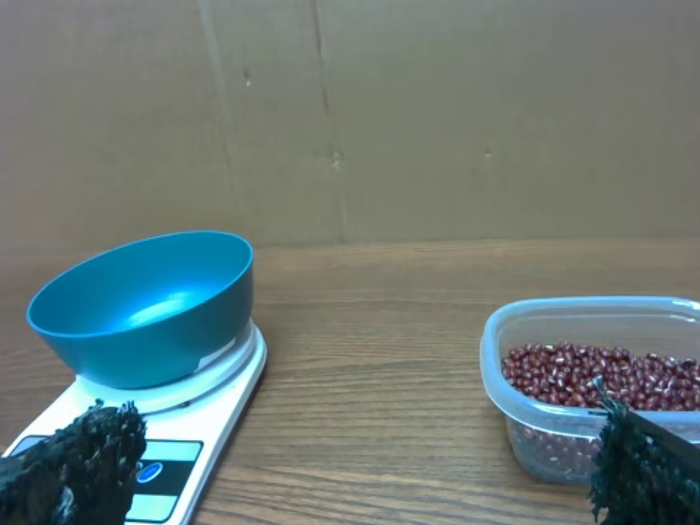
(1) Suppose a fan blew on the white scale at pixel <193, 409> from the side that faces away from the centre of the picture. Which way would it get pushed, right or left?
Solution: right
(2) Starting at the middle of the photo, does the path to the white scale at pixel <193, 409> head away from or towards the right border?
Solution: away from
